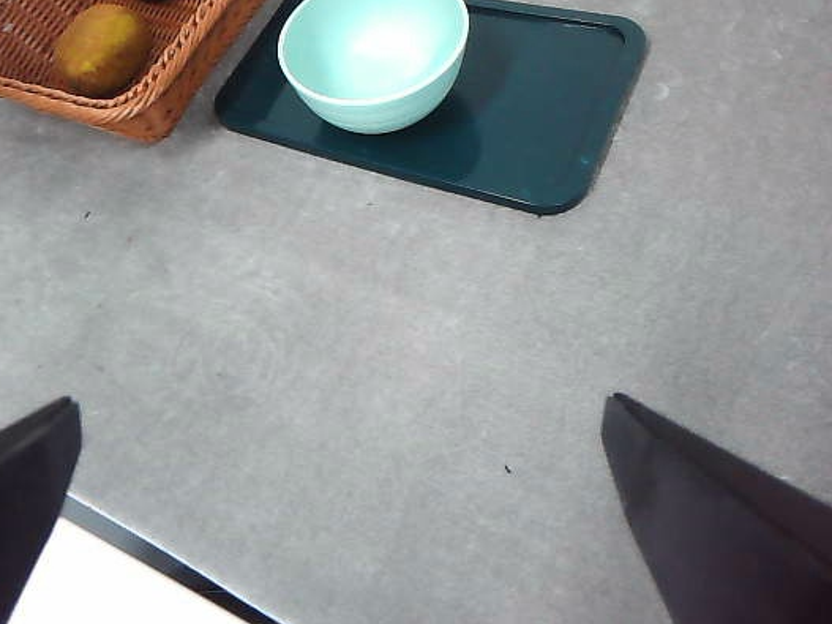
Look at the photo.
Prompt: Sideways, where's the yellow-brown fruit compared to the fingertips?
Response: From here, 165 millimeters to the left.

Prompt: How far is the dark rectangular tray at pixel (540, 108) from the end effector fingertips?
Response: Estimated at 375 millimeters.

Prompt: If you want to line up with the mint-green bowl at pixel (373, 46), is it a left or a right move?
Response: Right, as far as I can tell.

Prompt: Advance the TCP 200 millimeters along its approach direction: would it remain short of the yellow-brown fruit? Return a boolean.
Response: True

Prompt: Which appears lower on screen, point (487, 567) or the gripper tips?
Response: Point (487, 567) is lower in the photo.

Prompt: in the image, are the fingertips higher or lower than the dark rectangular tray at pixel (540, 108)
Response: The fingertips are lower in the image.

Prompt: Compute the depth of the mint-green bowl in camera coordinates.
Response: 495 millimeters, roughly.

